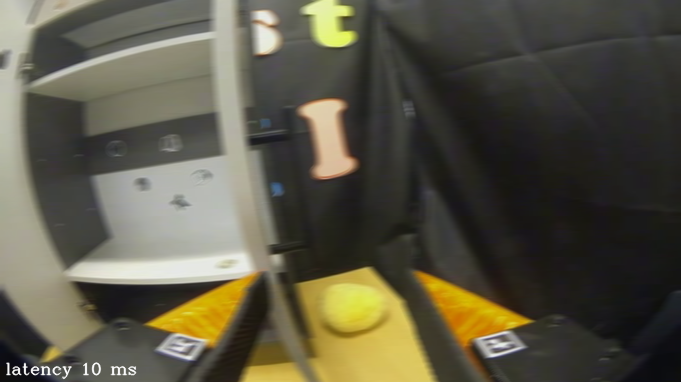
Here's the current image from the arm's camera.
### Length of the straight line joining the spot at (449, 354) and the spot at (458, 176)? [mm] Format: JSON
{"value_mm": 905}

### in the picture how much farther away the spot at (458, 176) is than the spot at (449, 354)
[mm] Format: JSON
{"value_mm": 818}

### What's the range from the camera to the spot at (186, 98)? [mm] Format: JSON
{"value_mm": 567}

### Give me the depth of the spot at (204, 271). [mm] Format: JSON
{"value_mm": 453}

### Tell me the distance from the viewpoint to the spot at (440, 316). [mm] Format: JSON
{"value_mm": 99}

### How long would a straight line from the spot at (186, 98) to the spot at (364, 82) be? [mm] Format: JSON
{"value_mm": 677}

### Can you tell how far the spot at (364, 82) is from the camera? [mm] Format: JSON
{"value_mm": 990}

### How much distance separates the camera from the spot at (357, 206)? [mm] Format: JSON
{"value_mm": 1061}

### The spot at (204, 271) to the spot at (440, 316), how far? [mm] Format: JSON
{"value_mm": 473}

